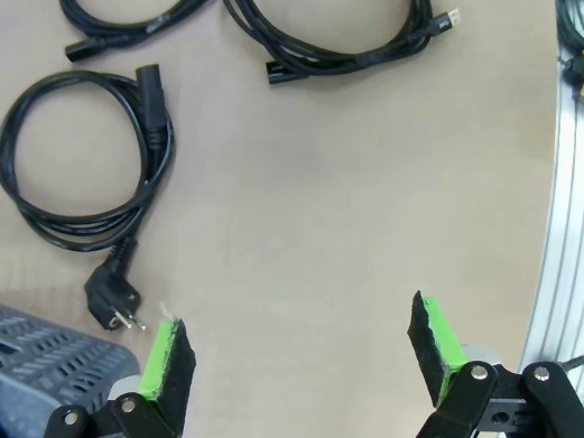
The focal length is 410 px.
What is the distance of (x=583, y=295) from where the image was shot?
440 mm

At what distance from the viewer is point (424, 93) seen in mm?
296

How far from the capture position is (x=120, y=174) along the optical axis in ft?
0.958

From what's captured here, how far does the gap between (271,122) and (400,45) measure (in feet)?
0.376

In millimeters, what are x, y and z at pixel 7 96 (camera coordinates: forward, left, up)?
(291, 257, 109)

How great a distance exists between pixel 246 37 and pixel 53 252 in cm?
23.1

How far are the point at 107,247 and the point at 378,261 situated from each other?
0.651 ft

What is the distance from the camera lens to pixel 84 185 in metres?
0.292

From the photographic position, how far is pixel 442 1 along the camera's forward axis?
298 mm

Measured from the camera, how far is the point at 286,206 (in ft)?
0.962

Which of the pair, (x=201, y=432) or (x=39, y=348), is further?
(x=201, y=432)

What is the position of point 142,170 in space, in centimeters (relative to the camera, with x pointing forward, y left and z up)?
(27.7, 10.7, 3.4)

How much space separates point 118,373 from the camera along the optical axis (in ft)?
0.819

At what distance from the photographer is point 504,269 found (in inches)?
11.61

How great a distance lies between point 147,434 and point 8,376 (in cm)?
15.2

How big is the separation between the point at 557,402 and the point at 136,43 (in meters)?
0.340

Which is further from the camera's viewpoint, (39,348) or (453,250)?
(453,250)

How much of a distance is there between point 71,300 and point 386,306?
0.248 meters

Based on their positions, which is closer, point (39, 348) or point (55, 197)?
point (39, 348)

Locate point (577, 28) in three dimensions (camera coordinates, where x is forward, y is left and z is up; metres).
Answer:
(0.430, -0.404, 0.272)

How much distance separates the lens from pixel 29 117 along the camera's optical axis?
0.291 meters
